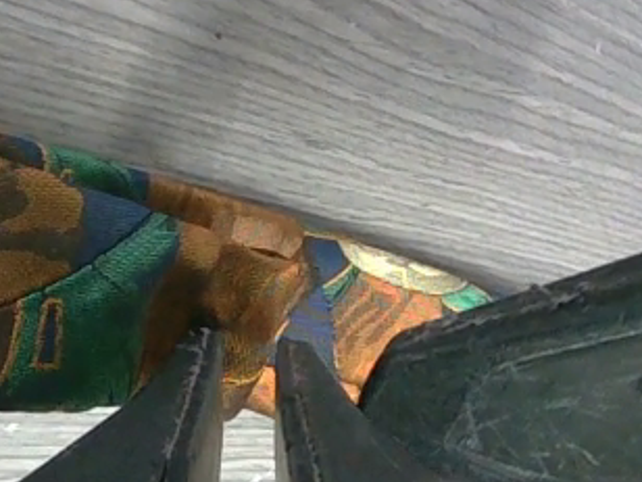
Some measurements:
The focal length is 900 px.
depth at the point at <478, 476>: 4.6 inches.
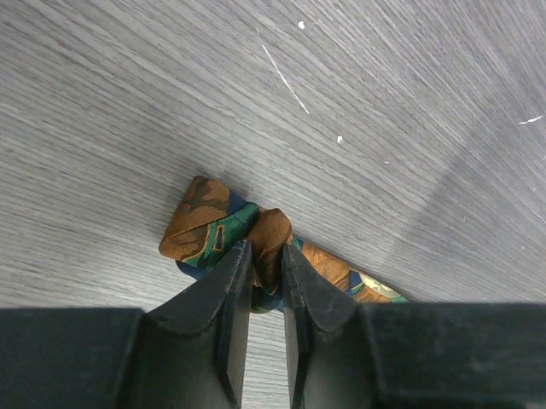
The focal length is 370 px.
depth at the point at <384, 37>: 6.9 inches.
